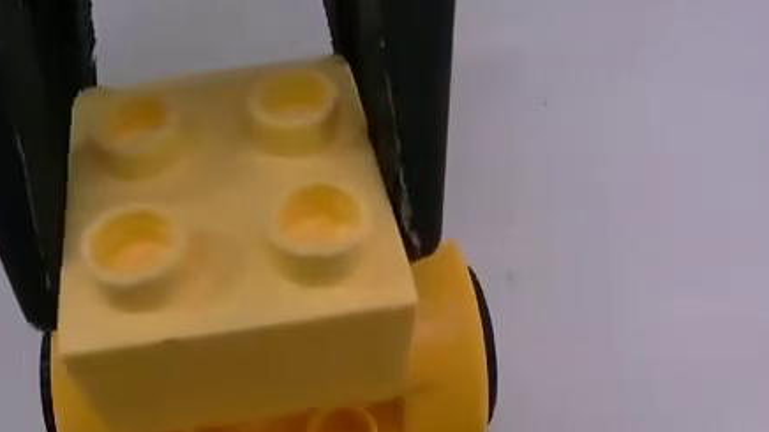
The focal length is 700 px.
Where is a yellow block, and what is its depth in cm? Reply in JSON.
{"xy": [238, 275], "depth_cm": 6.6}
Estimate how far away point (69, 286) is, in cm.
6.6
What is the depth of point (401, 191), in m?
0.068
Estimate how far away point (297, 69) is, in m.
0.076
